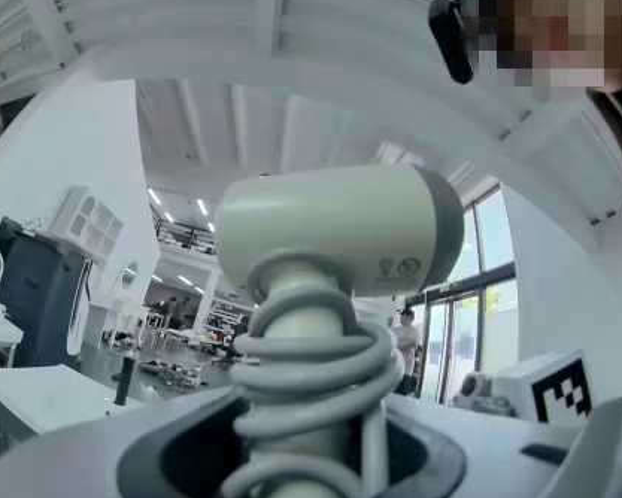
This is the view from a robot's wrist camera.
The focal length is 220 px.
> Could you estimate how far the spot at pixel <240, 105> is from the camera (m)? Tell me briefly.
Close to 5.25 m.
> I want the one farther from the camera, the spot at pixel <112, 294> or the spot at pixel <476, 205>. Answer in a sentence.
I'd go with the spot at pixel <476, 205>.
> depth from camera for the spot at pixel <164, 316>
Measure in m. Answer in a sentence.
The camera is 5.27 m from the spot at pixel <164, 316>.
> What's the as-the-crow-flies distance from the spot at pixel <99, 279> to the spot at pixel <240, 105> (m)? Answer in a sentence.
I get 5.20 m.
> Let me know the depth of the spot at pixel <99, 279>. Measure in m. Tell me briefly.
2.47 m or so.
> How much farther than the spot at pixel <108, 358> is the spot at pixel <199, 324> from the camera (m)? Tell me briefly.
by 3.49 m
